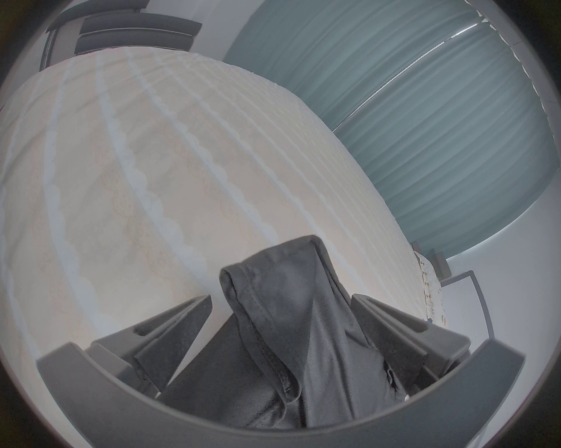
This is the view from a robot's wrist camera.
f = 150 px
- For the spot at <180, 163> and the spot at <218, 312>, how much farther from the camera is the first? No need to be exact.
- 3 cm.
- I'd like the distance from the camera to the spot at <416, 255>. No need to be exact.
- 96 cm.
- Give me the depth of the spot at <257, 329>. No need to be exact.
- 10 cm.
- how far is it the spot at <416, 255> to the spot at <257, 329>
No need to be exact.
- 142 cm.
- Looking at this photo, is the spot at <330, 223> or the spot at <375, 178> farther from where the picture was taken?
- The spot at <375, 178>.
- Measure the straight-line distance from the spot at <330, 223> to the spot at <180, 163>. No need to be exact.
- 23 cm.
